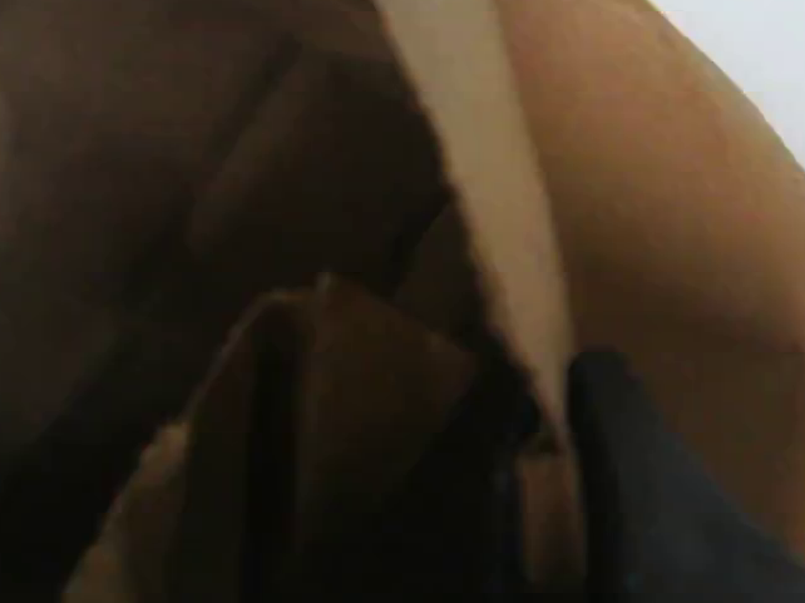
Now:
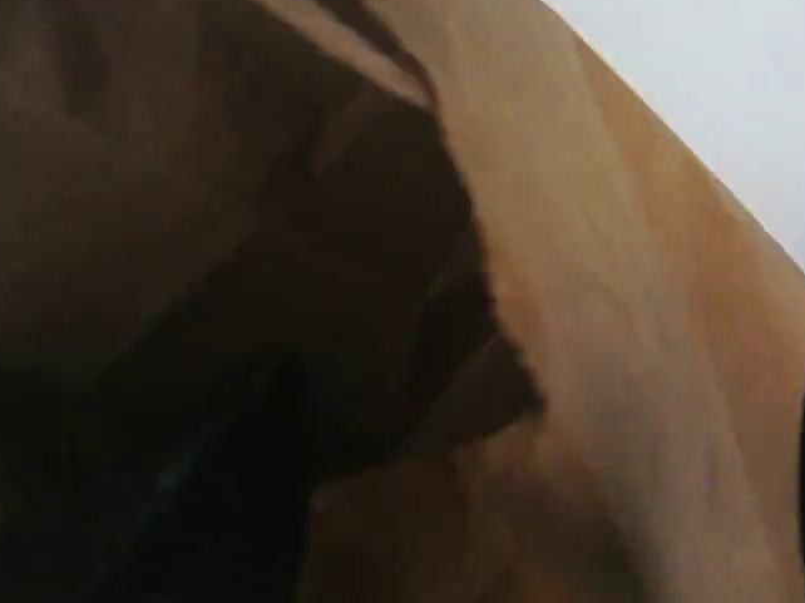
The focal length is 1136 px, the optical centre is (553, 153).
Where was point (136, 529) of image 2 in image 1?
on the gripper
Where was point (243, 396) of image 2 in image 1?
on the gripper
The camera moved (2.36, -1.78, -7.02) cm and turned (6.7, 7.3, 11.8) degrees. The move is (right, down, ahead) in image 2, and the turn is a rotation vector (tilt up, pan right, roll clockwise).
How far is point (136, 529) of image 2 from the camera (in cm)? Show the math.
In image 1: it moves with the camera, so can't triangulate
Depth by eye ≈ 7.9 cm
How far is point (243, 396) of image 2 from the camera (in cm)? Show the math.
In image 1: it moves with the camera, so can't triangulate
Depth by eye ≈ 10.1 cm
